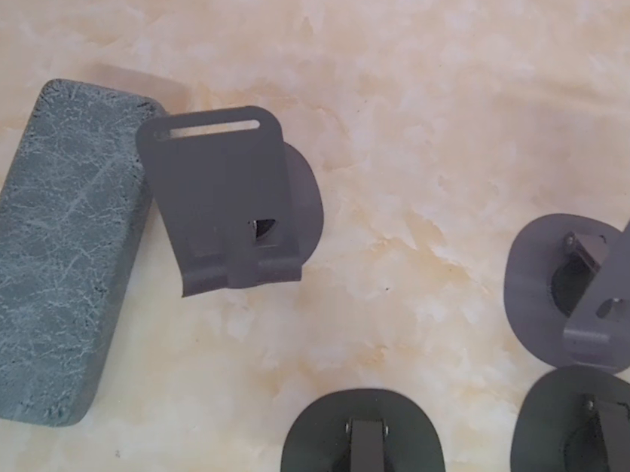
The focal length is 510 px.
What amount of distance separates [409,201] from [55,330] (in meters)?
0.191

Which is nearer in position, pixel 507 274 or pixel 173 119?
pixel 173 119

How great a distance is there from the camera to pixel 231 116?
19.9 centimetres

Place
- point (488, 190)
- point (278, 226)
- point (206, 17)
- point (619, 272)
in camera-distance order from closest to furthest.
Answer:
point (619, 272) < point (278, 226) < point (488, 190) < point (206, 17)

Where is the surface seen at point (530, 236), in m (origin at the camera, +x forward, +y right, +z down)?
(0.281, 0.124, 0.000)

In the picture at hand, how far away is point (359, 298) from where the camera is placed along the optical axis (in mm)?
278

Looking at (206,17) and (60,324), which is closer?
(60,324)

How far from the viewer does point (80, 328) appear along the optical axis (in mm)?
252

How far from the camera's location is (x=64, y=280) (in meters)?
0.256

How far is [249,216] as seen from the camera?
23.1 centimetres

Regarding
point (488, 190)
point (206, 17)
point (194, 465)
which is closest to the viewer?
point (194, 465)

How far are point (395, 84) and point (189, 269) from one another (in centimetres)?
16.4

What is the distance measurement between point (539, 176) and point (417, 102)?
3.34 inches

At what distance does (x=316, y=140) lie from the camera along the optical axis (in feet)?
0.996

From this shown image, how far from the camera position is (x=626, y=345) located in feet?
0.723

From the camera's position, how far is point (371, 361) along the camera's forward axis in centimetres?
26.9

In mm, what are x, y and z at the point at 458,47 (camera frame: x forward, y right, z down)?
(315, 93, -114)

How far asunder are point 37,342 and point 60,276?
30mm

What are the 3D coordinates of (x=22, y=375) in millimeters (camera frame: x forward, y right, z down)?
(247, -133, 59)

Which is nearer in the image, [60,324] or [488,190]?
[60,324]

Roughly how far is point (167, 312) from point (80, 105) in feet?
0.370

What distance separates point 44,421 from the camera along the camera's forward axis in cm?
24.4

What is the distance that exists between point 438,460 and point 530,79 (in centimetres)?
21.8
